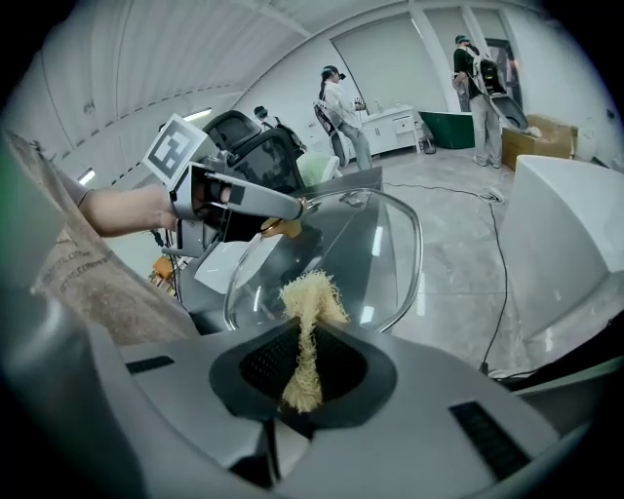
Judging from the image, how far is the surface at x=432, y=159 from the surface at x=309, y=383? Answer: 2.862 m
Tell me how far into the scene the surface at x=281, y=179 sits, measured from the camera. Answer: 0.743 m
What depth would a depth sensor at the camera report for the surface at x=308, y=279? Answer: 0.111 m
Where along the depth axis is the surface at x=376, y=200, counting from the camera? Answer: 0.228 m
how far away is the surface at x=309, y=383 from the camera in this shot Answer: 0.089 m
